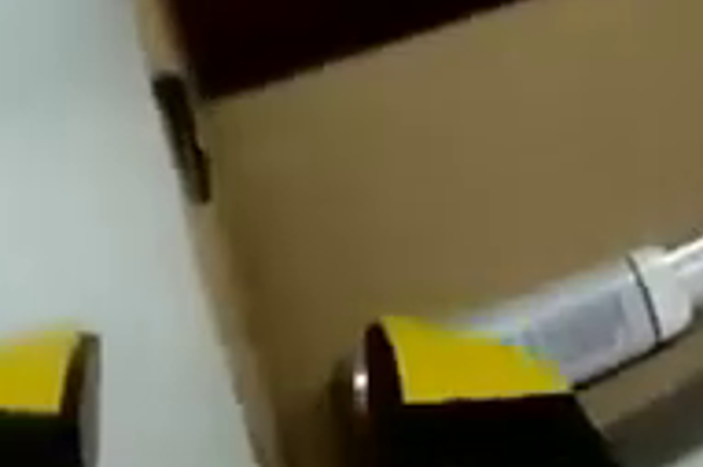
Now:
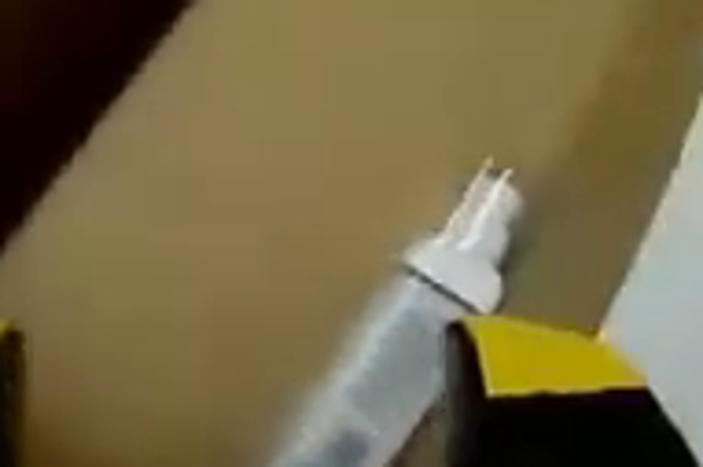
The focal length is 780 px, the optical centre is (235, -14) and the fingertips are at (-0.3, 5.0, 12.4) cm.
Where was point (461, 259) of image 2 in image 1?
[673, 282]
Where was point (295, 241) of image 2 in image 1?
[546, 201]
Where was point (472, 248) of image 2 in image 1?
[685, 279]
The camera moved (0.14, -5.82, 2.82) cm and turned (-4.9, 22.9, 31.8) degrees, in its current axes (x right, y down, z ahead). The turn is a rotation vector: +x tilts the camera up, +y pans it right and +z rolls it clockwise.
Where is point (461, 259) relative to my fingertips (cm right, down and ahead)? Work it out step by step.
Same point in image 1: (673, 282)
Lens distortion: too large to triangulate
Depth ≈ 18.3 cm
Right of the camera ≈ 5.7 cm
Down from the camera ≈ 6.9 cm
From the fingertips = (right, down, depth) - fingertips = (5.7, 6.9, 18.3) - (-0.3, 5.0, 12.4) = (6.0, 1.9, 5.9) cm
Between the fingers? no
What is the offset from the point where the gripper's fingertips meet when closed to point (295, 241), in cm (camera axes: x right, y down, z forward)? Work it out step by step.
Same point in image 1: (546, 201)
Lens distortion: noticeable, but triangulation still works here
Corrected for the turn = (546, 201) rotated by (4.9, -22.9, -31.8) degrees = (273, 22)
Shift in y = 22 - 241 = -219 px
Pixels from centre = 22 - (-14) = 36 px
Depth = (focal length · move down - pixels from centre · move ahead) / shift = (780 · (-5.82) - 36 · 2.82) / (-219) = (-4539.6 - 101.52) / (-219) = -4641.12 / (-219) = 21.2 cm
Right of the camera ≈ 1.7 cm
Down from the camera ≈ 7.2 cm
From the fingertips = (right, down, depth) - fingertips = (1.7, 7.2, 21.2) - (-0.3, 5.0, 12.4) = (2.0, 2.2, 8.8) cm
Between the fingers? no
